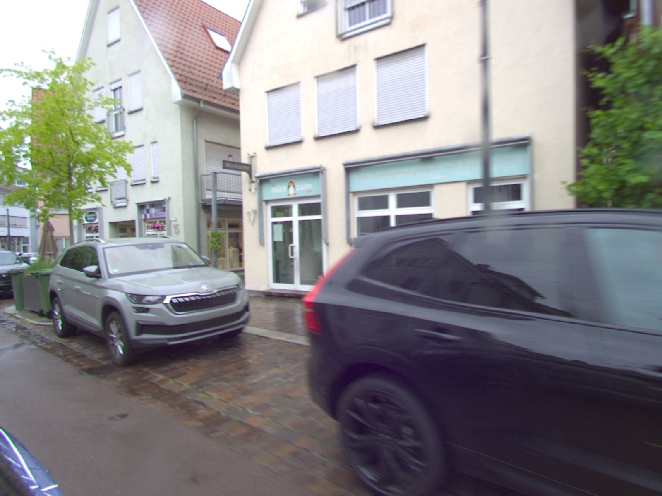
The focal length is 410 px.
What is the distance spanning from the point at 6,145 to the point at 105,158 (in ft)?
6.66

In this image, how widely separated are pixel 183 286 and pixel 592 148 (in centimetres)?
596

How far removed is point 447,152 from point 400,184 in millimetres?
1157

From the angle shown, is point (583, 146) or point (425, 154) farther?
point (425, 154)

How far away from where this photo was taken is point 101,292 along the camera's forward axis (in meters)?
5.63

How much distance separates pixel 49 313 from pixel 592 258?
851 centimetres

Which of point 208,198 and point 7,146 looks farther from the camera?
point 208,198

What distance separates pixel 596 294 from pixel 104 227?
19332mm

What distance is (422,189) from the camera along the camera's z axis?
331 inches

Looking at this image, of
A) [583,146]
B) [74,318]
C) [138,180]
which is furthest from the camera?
[138,180]

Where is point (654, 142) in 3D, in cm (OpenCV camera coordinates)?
(401, -127, 499)

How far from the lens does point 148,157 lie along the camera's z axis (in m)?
15.6

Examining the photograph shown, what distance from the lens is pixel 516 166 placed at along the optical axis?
724 centimetres

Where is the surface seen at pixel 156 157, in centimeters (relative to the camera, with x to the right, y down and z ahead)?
(-643, -325, 1544)

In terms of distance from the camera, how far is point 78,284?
630 centimetres

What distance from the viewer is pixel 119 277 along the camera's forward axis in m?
5.64

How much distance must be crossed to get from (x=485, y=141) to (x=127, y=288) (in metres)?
4.63

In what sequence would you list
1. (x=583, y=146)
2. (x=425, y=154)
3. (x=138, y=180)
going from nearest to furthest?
(x=583, y=146) → (x=425, y=154) → (x=138, y=180)

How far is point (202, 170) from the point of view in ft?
49.9

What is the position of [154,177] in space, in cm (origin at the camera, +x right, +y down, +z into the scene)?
(-654, -257, 1556)

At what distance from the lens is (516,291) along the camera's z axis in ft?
7.85

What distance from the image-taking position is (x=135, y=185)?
16159 millimetres

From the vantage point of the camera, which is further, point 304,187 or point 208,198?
point 208,198
